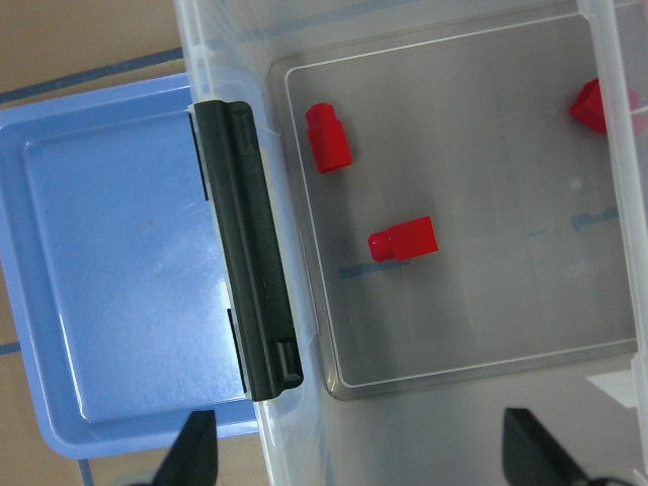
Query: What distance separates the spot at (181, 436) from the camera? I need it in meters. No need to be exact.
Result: 0.13
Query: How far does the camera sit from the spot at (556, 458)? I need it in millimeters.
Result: 115
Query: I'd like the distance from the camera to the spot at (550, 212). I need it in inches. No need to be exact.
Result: 17
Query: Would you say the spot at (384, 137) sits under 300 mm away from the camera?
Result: no
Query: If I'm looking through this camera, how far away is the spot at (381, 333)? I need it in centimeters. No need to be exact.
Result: 45
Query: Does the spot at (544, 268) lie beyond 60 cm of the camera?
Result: no
